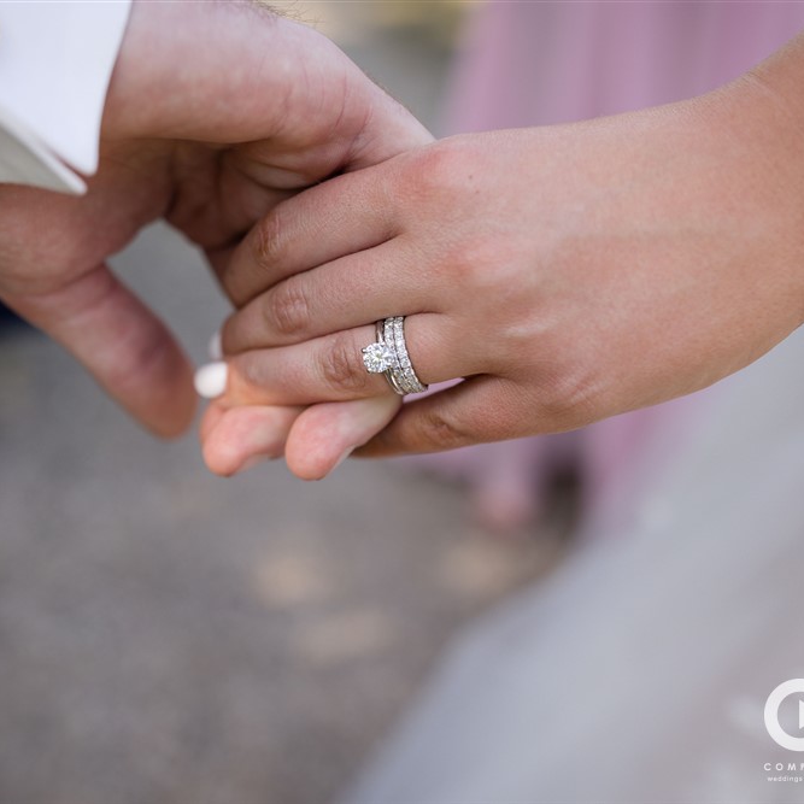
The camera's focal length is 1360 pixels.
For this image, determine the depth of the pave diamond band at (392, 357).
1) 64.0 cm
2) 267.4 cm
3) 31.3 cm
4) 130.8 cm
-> 3
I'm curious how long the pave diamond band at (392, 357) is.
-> 1.8 cm
